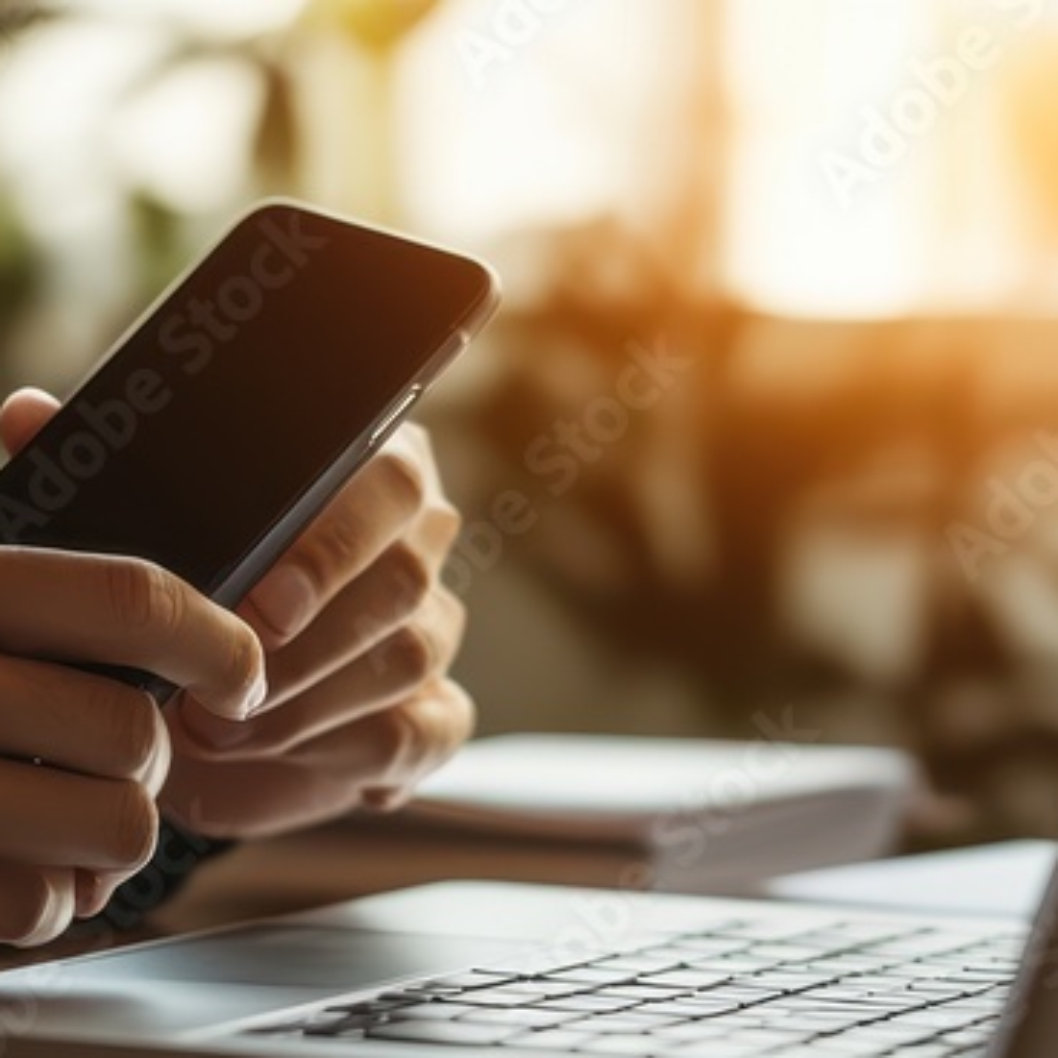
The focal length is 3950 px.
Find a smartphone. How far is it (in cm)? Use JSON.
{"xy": [243, 399], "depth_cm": 82.3}
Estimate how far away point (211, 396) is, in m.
0.822
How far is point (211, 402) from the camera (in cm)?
82.2
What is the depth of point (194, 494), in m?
0.817
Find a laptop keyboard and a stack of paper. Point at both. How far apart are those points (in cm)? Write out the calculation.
Laptop keyboard: pixel (716, 998), depth ≈ 80.2 cm
Stack of paper: pixel (615, 817), depth ≈ 107.6 cm
Offset in the image plane ≈ 3.6 cm
Depth offset = 107.6 - 80.2 = 27.4 cm
Straight-line distance = sqrt(offset in the image plane^2 + depth offset^2) = sqrt(3.6^2 + 27.4^2) = 27.6 cm
